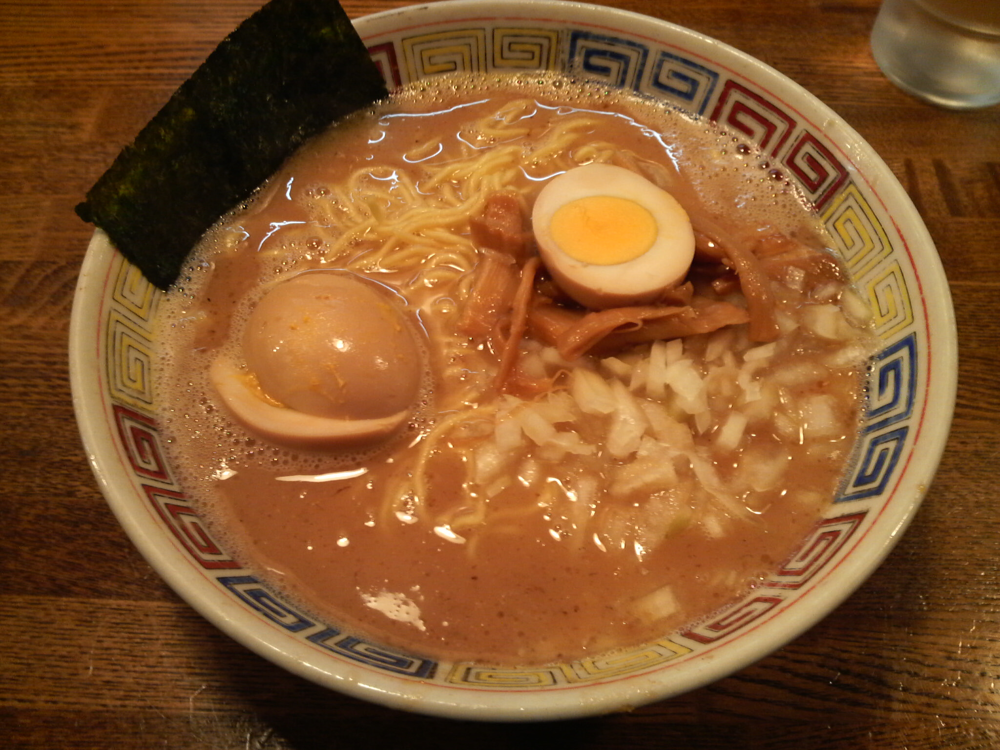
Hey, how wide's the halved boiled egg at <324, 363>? 0.040 meters
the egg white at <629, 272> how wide 0.041 meters
